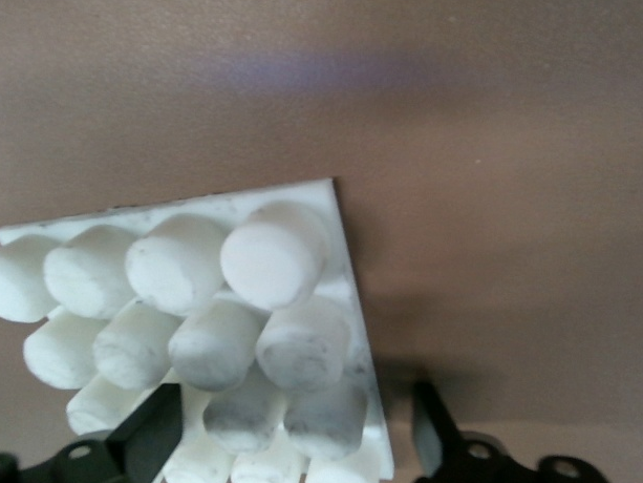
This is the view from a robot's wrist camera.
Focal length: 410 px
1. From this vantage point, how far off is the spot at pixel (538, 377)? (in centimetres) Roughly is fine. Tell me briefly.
Looks like 13 centimeters.
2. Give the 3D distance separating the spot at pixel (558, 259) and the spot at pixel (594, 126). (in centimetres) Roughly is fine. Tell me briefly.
That's roughly 4 centimeters.
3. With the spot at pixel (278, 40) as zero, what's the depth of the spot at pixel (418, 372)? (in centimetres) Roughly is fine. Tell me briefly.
4 centimeters more distance.
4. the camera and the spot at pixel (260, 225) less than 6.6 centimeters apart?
no
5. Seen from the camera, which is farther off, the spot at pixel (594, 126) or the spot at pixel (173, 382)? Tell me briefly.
The spot at pixel (173, 382) is farther.
